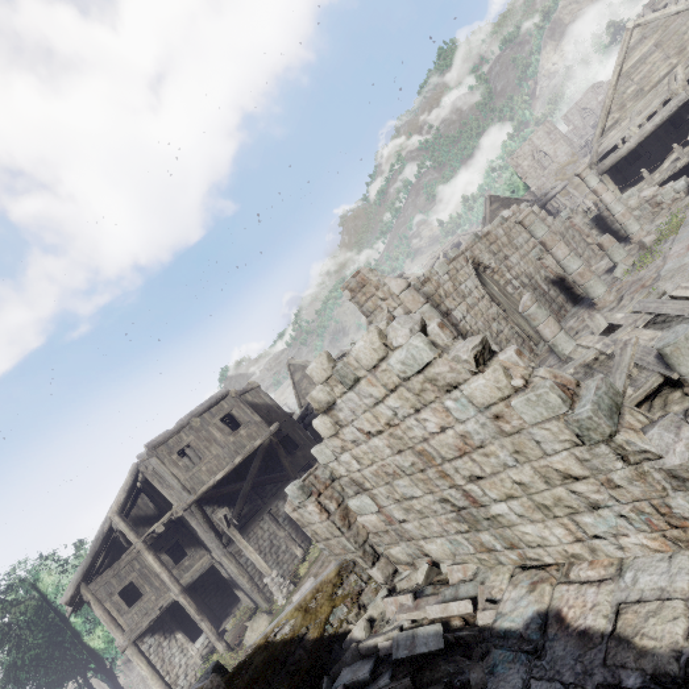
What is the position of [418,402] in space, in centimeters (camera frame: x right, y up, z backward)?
(100, -79, -554)

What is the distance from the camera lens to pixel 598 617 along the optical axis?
426 cm

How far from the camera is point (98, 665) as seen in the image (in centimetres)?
2682

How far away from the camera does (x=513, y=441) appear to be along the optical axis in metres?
4.85

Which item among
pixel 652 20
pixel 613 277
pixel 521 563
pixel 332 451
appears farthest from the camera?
pixel 652 20

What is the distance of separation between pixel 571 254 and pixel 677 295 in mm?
5486

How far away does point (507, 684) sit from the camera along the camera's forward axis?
4462 mm

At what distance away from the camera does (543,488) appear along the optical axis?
4.90 meters

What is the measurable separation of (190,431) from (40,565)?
1854 cm

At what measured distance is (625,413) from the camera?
13.9 ft

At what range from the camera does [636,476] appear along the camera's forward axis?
4045mm

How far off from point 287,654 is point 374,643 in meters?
1.99

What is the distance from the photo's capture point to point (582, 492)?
4.56m

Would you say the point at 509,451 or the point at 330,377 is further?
the point at 330,377

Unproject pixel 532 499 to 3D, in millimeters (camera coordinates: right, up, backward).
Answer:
(2395, -1978, -5105)

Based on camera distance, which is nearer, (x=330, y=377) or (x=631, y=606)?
(x=631, y=606)

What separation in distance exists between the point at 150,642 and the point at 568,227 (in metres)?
29.1

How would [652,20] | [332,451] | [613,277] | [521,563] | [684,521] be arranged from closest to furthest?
1. [684,521]
2. [521,563]
3. [332,451]
4. [613,277]
5. [652,20]

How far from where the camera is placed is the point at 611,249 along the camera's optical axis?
49.5ft

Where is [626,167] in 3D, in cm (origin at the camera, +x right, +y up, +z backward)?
(1535, 955, -2224)

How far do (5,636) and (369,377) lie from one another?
103 feet

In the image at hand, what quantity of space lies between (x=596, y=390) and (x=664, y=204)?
19.7 meters

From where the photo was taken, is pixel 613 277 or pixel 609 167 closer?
pixel 613 277
